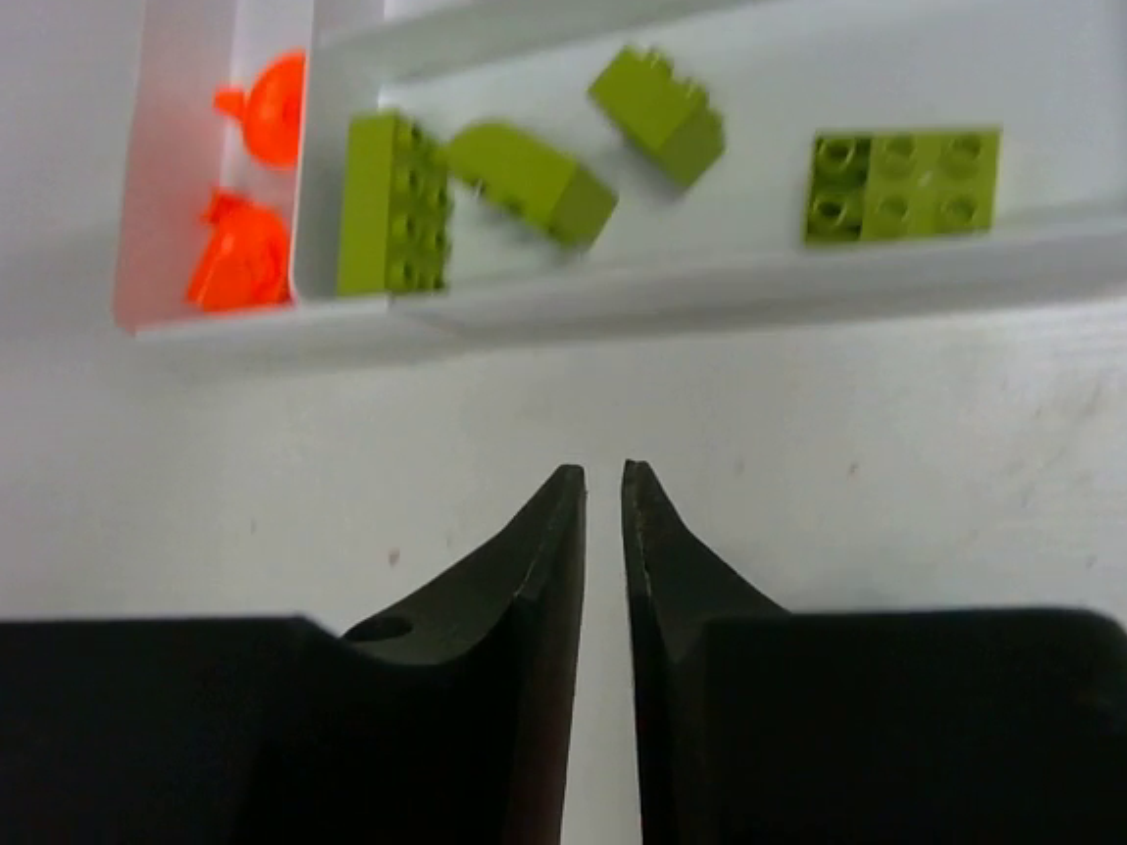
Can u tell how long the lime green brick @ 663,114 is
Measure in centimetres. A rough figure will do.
around 4 cm
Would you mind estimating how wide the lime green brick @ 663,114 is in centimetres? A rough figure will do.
around 2 cm
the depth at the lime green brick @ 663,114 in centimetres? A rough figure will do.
around 22 cm
